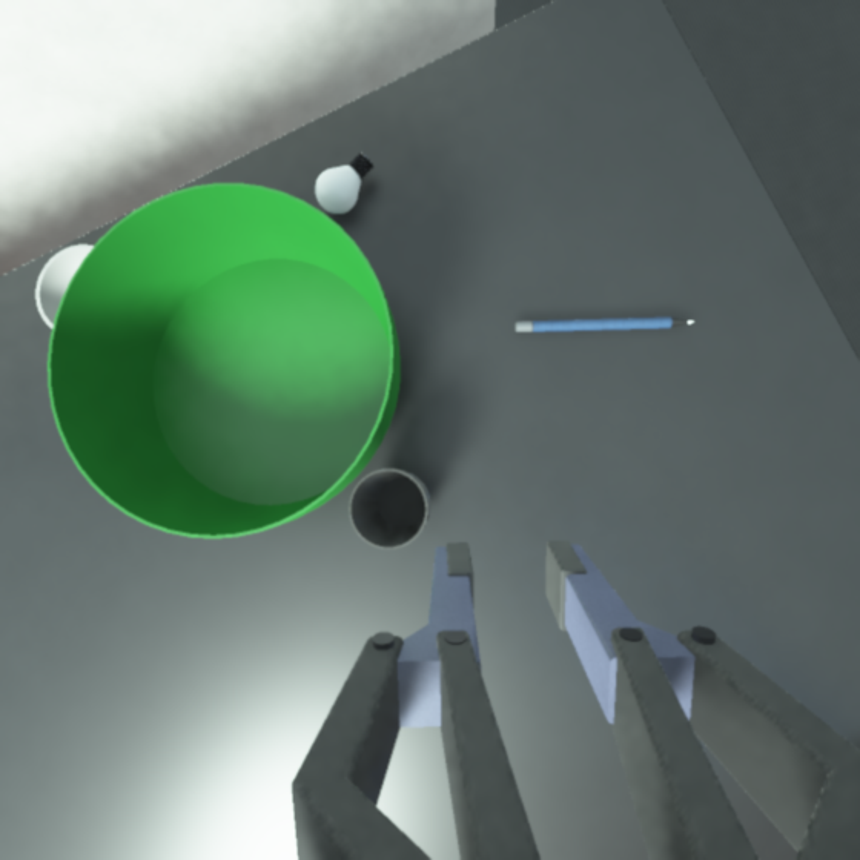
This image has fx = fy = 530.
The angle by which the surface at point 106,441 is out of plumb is 5 deg.
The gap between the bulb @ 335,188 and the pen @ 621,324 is 18 centimetres.
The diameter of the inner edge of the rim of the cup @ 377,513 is 5 centimetres.
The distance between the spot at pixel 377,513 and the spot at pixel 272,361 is 16 centimetres.
